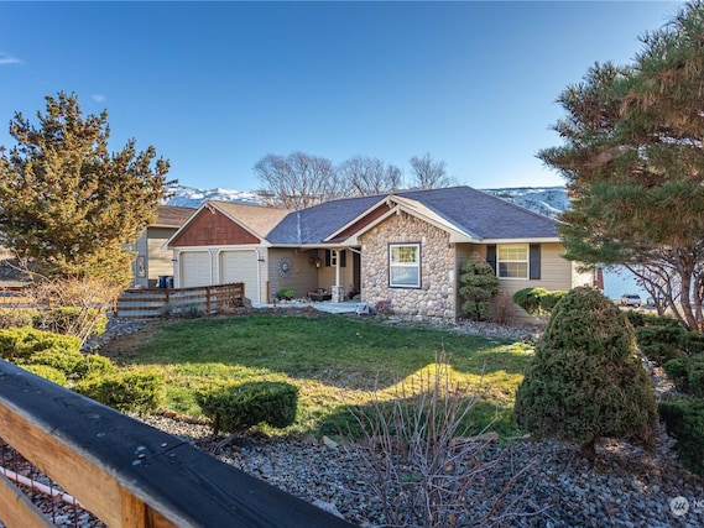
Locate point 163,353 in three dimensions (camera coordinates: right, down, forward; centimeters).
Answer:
(-388, 184, 890)

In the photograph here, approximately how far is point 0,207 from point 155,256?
13490 mm

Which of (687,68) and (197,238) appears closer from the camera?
(687,68)

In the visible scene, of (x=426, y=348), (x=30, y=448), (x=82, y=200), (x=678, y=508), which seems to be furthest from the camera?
(x=82, y=200)

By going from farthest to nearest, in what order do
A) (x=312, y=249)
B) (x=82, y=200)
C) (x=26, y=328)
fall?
(x=312, y=249), (x=82, y=200), (x=26, y=328)

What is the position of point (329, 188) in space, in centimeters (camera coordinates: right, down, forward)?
(-212, -732, 4116)

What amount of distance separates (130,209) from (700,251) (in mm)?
13530

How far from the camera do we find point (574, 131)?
6762 millimetres

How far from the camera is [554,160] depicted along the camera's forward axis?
22.3ft

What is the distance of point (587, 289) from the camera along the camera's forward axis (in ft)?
12.7

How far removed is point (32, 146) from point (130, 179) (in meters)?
2.28

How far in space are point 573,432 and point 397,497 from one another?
5.65 feet

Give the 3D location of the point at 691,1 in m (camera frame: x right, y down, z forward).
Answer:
(3.80, -2.94, 4.62)

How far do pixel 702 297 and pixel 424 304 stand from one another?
23.7 feet

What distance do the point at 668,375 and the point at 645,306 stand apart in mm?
16647

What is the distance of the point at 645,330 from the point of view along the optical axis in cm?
694

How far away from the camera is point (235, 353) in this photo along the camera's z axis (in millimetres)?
8901

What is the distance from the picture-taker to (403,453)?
9.56 ft

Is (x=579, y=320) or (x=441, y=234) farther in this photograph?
(x=441, y=234)

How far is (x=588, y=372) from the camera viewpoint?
347cm

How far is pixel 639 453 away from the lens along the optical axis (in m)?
4.03

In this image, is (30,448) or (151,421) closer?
(30,448)

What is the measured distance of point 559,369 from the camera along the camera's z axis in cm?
359
